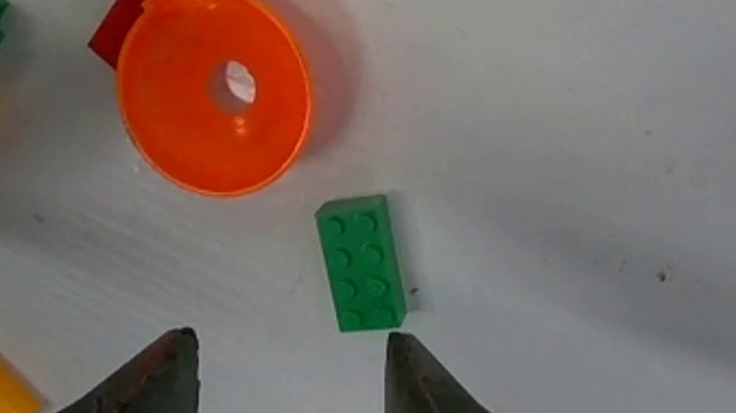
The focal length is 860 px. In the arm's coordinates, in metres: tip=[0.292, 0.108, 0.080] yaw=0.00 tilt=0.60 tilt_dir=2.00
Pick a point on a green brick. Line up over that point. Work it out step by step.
Green brick: pixel (357, 232)
Spot straight below the gripper: (370, 239)
Offset right in the image ≈ -0.004 m
Offset up in the image ≈ 0.001 m
Image right, in the arm's axes = (cos(yaw), sin(yaw)) = (cos(0.00), sin(0.00)) = (1.000, 0.000)
Image up, in the arm's axes = (-sin(yaw), cos(yaw)) = (0.000, 1.000)
Move = offset right * image right + offset up * image up = -0.004 * (1.000, 0.000) + 0.001 * (0.000, 1.000) = (-0.004, 0.001) m
Goal = tip + move = (0.292, 0.108) + (-0.004, 0.001) = (0.288, 0.109) m
Distance to move = sqrt((-0.004)^2 + 0.001^2) = 0.004 m
Lined up before the move (within 0.02 m)? 0.004 < 0.02, so yes
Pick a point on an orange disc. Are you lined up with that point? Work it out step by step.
Orange disc: pixel (210, 140)
Spot straight below the gripper: (370, 239)
Offset right in the image ≈ -0.039 m
Offset up in the image ≈ 0.023 m
Image right, in the arm's axes = (cos(yaw), sin(yaw)) = (cos(0.00), sin(0.00)) = (1.000, 0.000)
Image up, in the arm's axes = (-sin(yaw), cos(yaw)) = (0.000, 1.000)
Move = offset right * image right + offset up * image up = -0.039 * (1.000, 0.000) + 0.023 * (0.000, 1.000) = (-0.039, 0.023) m
Goal = tip + move = (0.292, 0.108) + (-0.039, 0.023) = (0.253, 0.131) m
Distance to move = sqrt((-0.039)^2 + 0.023^2) = 0.045 m
Lined up (within 0.02 m)? 0.045 >= 0.02, so no
